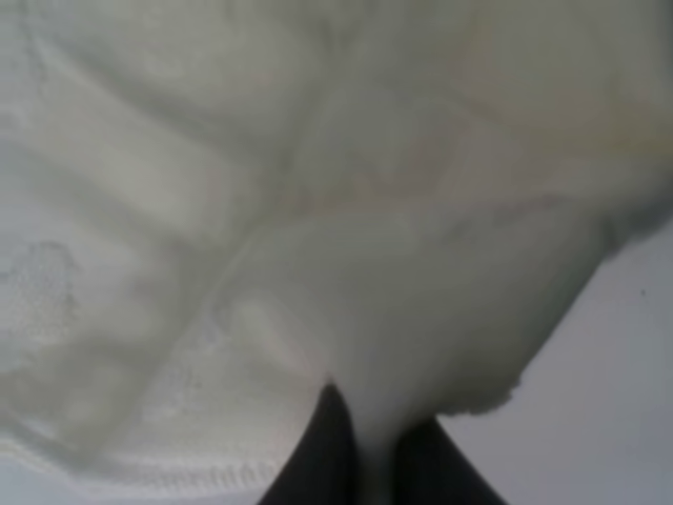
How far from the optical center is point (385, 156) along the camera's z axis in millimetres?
187

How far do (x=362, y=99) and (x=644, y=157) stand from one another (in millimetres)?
89

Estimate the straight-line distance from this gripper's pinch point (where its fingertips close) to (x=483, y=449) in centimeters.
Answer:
8.3

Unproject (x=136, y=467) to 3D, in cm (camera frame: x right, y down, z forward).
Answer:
(-5.6, 5.7, 17.5)

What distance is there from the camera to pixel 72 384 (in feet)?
0.569

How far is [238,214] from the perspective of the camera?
0.594 ft

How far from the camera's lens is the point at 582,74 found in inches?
7.70

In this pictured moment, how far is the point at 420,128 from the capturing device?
7.43 inches

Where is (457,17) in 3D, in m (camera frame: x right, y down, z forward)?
(0.034, -0.071, 0.191)

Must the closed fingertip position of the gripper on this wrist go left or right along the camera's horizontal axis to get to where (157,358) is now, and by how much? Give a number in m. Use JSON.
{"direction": "left", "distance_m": 0.055}

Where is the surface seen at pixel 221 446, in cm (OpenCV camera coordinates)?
(-3.3, 5.2, 17.7)

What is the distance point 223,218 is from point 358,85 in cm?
5.5

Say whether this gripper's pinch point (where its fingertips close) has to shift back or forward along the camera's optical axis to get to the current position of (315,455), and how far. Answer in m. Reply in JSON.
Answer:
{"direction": "back", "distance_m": 0.030}

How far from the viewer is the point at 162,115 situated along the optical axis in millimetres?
178

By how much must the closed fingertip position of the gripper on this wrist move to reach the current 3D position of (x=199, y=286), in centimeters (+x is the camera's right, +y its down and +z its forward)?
(-4.4, -2.2, 5.5)

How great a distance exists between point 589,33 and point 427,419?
14.5 cm

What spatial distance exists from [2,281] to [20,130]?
0.133 feet

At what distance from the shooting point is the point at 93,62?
6.90 inches

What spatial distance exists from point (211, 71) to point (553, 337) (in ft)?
0.417

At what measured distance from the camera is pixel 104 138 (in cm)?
17.6

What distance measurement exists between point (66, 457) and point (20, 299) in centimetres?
4.4

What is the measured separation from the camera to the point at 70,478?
0.562ft
